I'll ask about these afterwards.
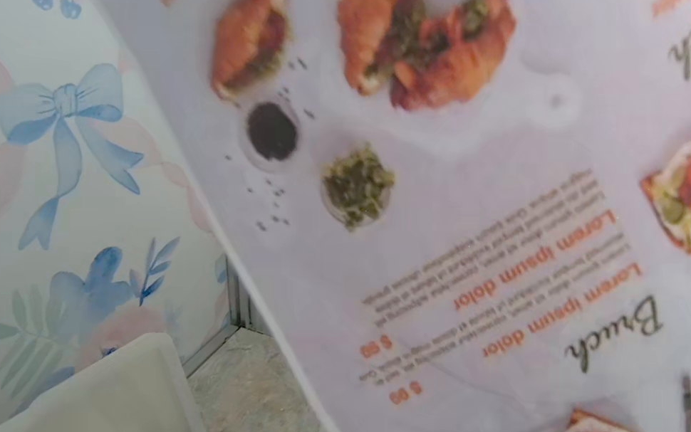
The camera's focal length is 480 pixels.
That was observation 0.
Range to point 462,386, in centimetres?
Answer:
Around 10.8 cm.
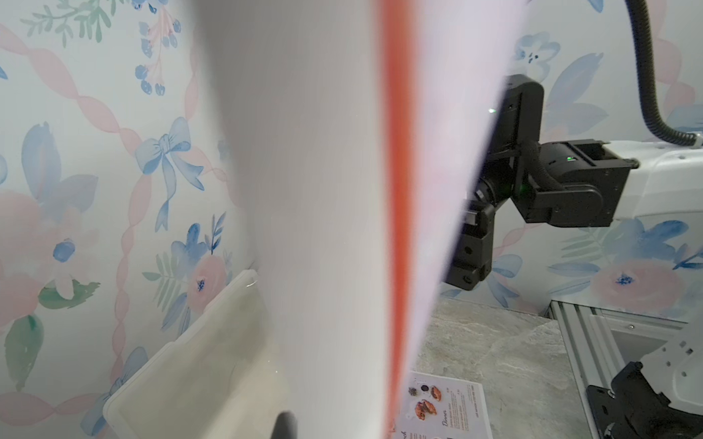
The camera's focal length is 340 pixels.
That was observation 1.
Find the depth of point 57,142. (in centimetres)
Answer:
38.7 cm from the camera.
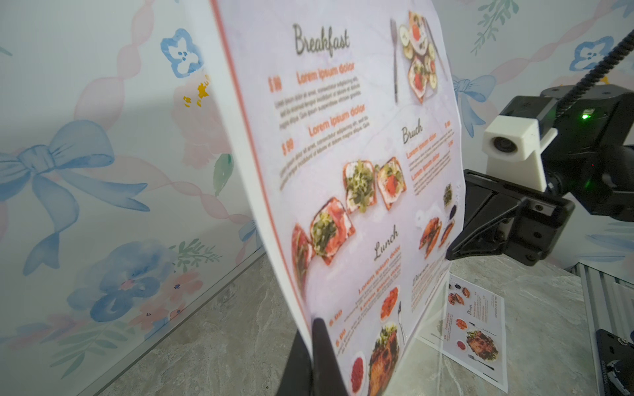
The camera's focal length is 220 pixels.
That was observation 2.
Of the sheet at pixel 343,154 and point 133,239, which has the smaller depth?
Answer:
The nearer one is the sheet at pixel 343,154.
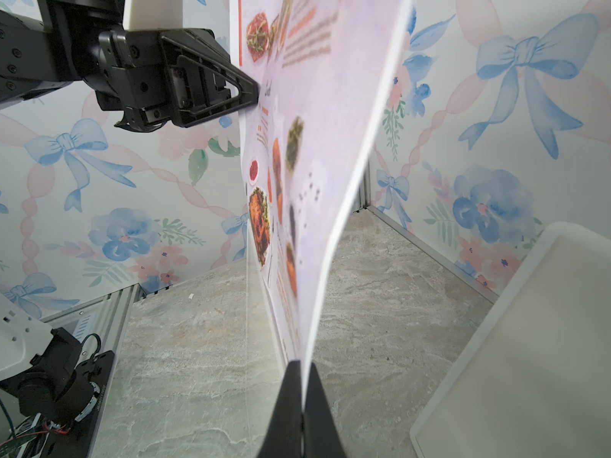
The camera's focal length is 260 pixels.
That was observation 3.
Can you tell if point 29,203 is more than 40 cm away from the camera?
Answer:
Yes
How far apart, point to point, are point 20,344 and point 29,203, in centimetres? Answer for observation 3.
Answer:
It comes to 35.1 cm.
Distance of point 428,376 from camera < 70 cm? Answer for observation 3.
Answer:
Yes
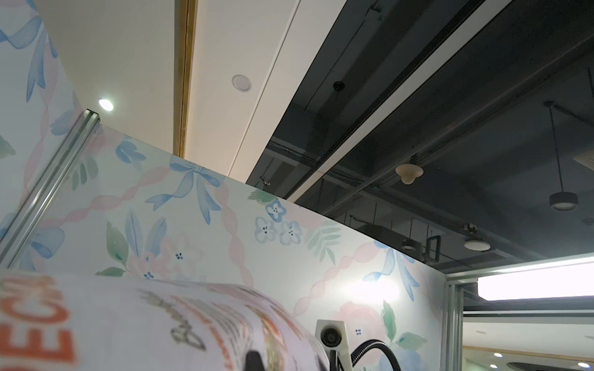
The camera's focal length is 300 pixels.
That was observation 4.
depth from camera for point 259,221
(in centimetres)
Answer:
It's about 73.3 cm away.
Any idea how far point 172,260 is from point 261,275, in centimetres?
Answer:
20.5 cm or so.
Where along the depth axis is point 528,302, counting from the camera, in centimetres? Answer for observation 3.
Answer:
Close to 21.4 cm.
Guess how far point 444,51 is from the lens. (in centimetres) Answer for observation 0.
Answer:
It's about 9.0 cm away.
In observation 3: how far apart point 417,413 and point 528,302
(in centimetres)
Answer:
Around 24.1 cm.
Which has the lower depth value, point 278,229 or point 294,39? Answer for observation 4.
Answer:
Should be point 278,229.
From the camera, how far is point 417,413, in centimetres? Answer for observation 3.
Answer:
36.2 cm, roughly.
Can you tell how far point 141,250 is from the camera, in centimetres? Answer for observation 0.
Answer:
It's 67.9 cm away.
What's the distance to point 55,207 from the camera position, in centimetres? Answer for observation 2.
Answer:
29.2 cm or so.
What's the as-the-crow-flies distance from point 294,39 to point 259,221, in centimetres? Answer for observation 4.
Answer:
My estimate is 121.2 cm.
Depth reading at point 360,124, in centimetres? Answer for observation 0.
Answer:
9.7 cm.
